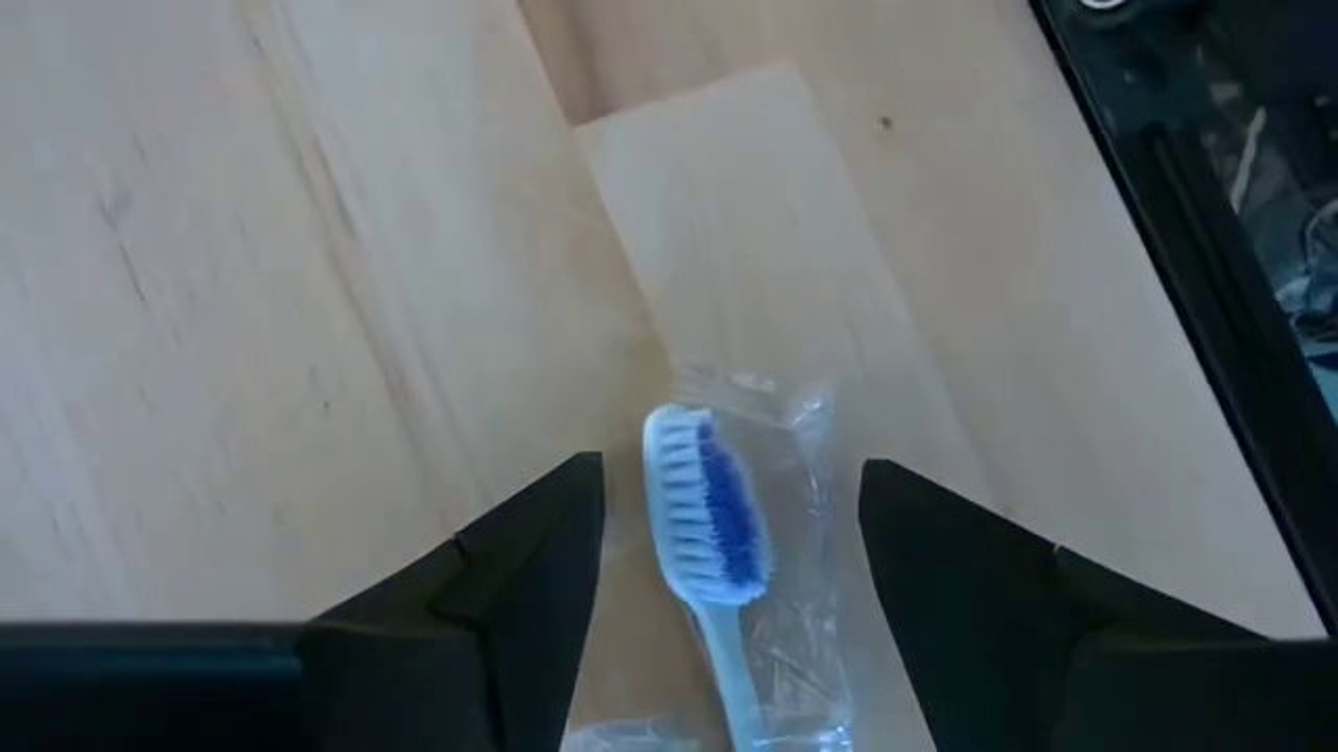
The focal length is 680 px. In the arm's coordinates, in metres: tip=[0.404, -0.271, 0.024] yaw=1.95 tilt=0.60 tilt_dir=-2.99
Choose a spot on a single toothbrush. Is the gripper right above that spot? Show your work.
Single toothbrush: at (707, 512)
Going straight down, the gripper lands at: (734, 500)
Offset right in the picture ~ -0.004 m
Offset up in the picture ~ -0.003 m
Picture right, in the arm's axes = (cos(yaw), sin(yaw)) = (cos(1.95), sin(1.95)) = (-0.370, 0.929)
Picture up, in the arm's axes = (-sin(yaw), cos(yaw)) = (-0.929, -0.370)
Move = offset right * picture right + offset up * picture up = -0.004 * (-0.370, 0.929) + (-0.003) * (-0.929, -0.370) = (0.004, -0.003) m
Goal = tip + move = (0.404, -0.271) + (0.004, -0.003) = (0.408, -0.274) m
Distance to move = sqrt(0.004**2 + (-0.003)**2) = 0.005 m
Lined up (within 0.02 m)? 0.005 < 0.02, so yes
